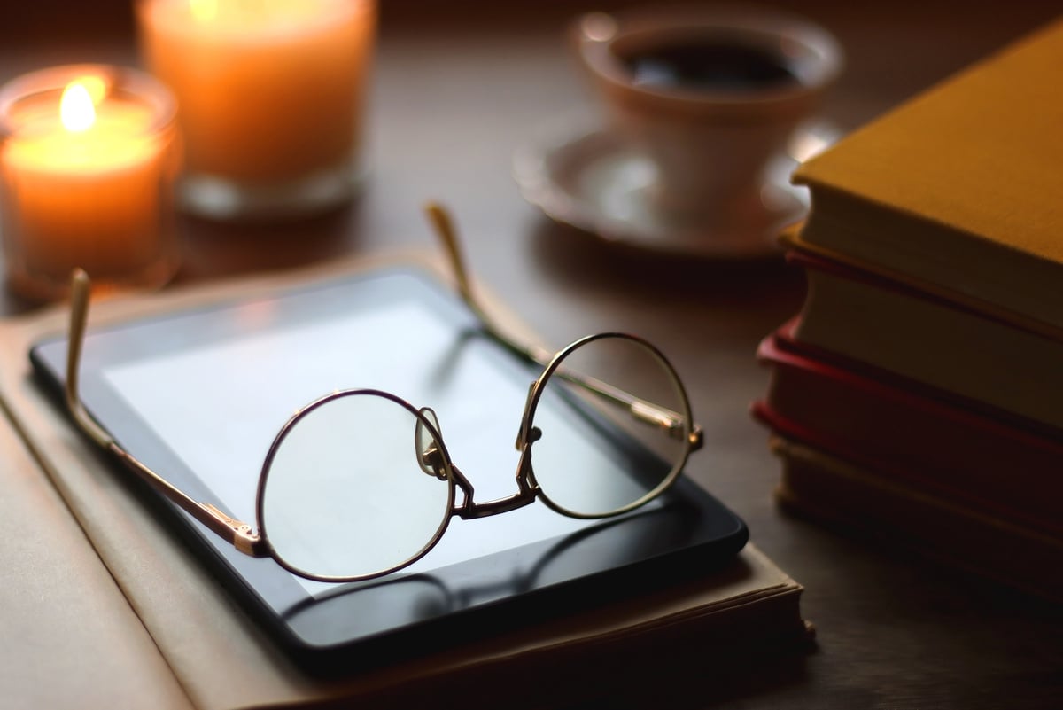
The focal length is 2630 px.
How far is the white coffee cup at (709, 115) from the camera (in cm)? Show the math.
Endpoints: (577, 53), (843, 53)
True span ≈ 10.0 cm
Apparent span = 843 - 577 = 266 px
Depth = focal length × true span / apparent span = 2630 × 10.0 / 266 = 98.9 cm
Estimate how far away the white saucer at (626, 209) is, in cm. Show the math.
Endpoints: (517, 184), (806, 191)
True span ≈ 11.1 cm
Apparent span = √((806 - 517)² + (191 - 184)²) = 289 px
Depth = focal length × true span / apparent span = 2630 × 11.1 / 289 = 101.0 cm
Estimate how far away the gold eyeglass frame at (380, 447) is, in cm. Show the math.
Endpoints: (99, 447), (649, 343)
True span ≈ 17.0 cm
Apparent span = √((649 - 99)² + (447 - 343)²) = 560 px
Depth = focal length × true span / apparent span = 2630 × 17.0 / 560 = 79.8 cm
